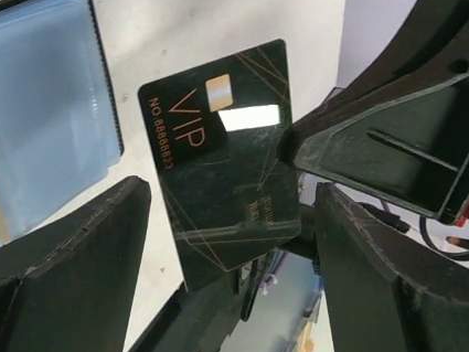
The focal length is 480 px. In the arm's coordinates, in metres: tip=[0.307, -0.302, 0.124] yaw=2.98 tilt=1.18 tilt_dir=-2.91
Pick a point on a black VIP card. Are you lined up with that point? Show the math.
Black VIP card: at (217, 107)
Where the gripper would land if lowered straight down: (176, 174)
Gap right in the image ≈ 0.014 m
Gap up in the image ≈ 0.020 m
Image right, in the arm's axes = (cos(yaw), sin(yaw)) = (cos(2.98), sin(2.98)) = (-0.987, 0.161)
Image up, in the arm's axes = (-sin(yaw), cos(yaw)) = (-0.161, -0.987)
Move = gap right * image right + gap up * image up = 0.014 * (-0.987, 0.161) + 0.020 * (-0.161, -0.987) = (-0.017, -0.017) m
Goal = tip + move = (0.307, -0.302) + (-0.017, -0.017) = (0.290, -0.319) m
Distance to move = sqrt((-0.017)^2 + (-0.017)^2) = 0.024 m
Lined up (within 0.02 m)? 0.024 >= 0.02, so no
